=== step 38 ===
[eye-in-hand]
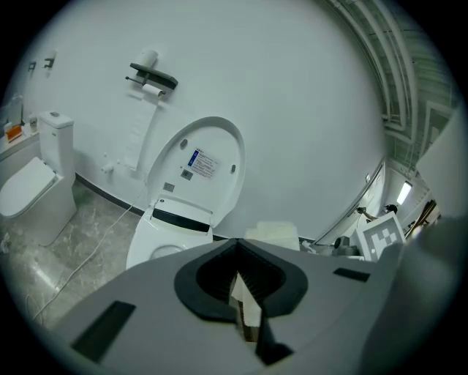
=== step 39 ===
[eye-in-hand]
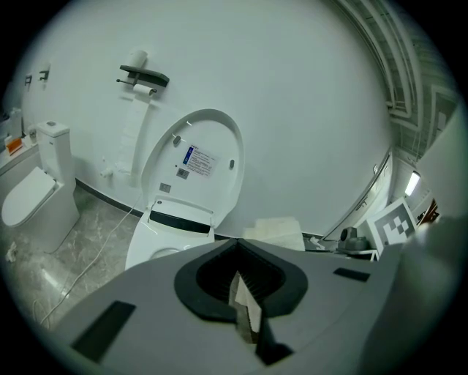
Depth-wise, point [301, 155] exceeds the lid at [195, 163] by 246 millimetres.
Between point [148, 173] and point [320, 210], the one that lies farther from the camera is point [320, 210].
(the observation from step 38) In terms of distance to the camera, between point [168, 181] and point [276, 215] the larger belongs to point [276, 215].
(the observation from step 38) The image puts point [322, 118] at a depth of 619 millimetres.
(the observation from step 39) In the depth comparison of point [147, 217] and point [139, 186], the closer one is point [147, 217].
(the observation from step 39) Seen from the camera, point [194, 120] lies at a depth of 399 millimetres.
